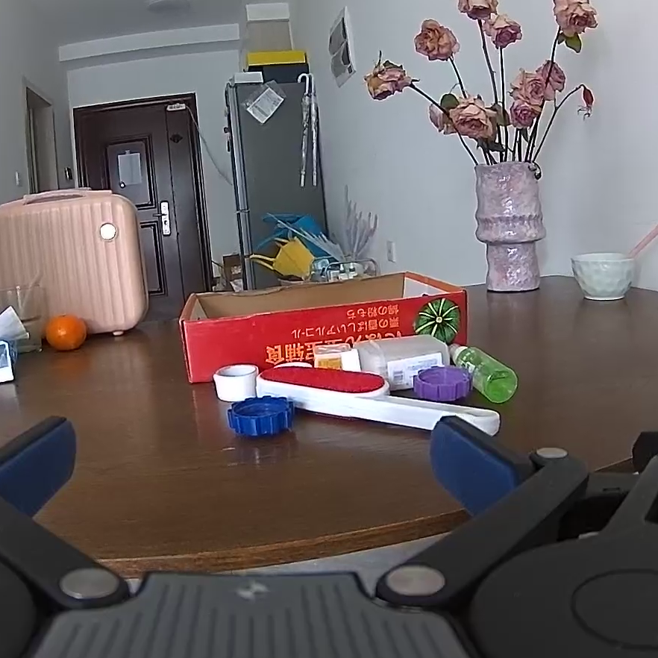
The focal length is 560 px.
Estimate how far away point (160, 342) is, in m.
0.837
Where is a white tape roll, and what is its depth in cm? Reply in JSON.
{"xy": [235, 383], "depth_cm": 53.2}
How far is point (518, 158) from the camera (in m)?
0.920
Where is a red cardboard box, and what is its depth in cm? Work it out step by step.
Pixel: (264, 328)
Endpoints: (182, 340), (465, 298)
Apparent size = sqrt((465 - 182)^2 + (340 - 298)^2) = 286 px
Actual size ≈ 32.0 cm
Distance = focal length * actual size / apparent size = 560 * 32.0 / 286 = 62.7 cm
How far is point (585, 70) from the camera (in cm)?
90.4
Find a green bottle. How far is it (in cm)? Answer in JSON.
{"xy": [496, 383], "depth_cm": 44.0}
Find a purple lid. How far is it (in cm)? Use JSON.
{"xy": [446, 383], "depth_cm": 48.0}
